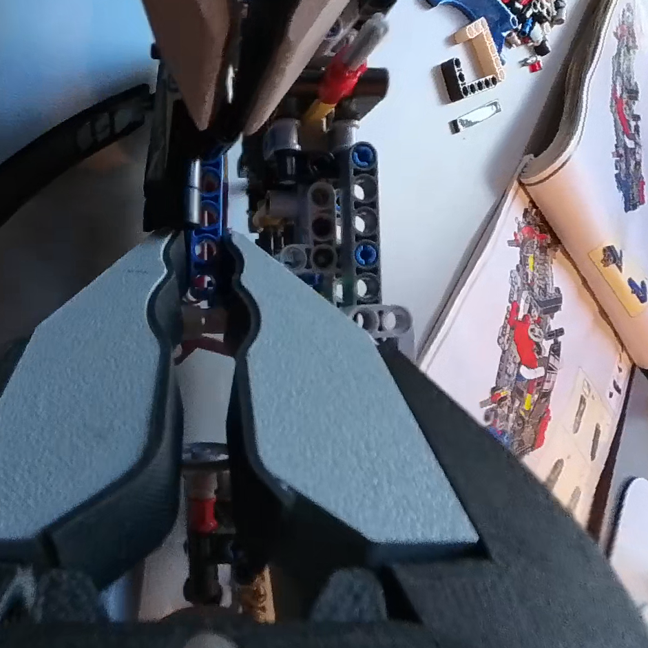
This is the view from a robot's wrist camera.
### Give the depth of the model at (332, 219) relative to the camera.
A. 0.14 m
B. 0.10 m
A. 0.14 m

### Give the depth of point (288, 477) relative to the camera.
A. 0.05 m
B. 0.15 m
C. 0.11 m
D. 0.07 m
D. 0.07 m

### Give the depth of point (206, 529) relative to the camera.
A. 0.04 m
B. 0.14 m
C. 0.26 m
D. 0.07 m
B. 0.14 m

### Give the depth of the beam at (211, 197) relative to the camera.
A. 0.06 m
B. 0.12 m
B. 0.12 m

### Give the depth of point (490, 449) relative to the camera.
A. 0.08 m
B. 0.05 m
A. 0.08 m

### Give the depth of point (600, 313) relative to the camera.
A. 0.44 m
B. 0.24 m
A. 0.44 m

